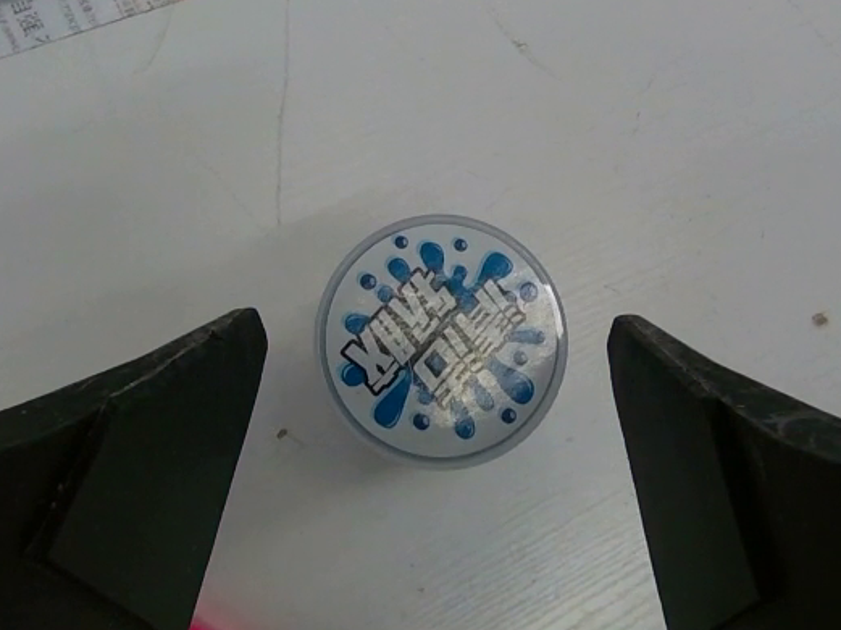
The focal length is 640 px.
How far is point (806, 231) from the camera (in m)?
0.25
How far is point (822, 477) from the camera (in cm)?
6.2
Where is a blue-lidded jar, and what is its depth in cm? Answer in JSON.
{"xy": [444, 343], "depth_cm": 15.7}
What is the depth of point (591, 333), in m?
0.23
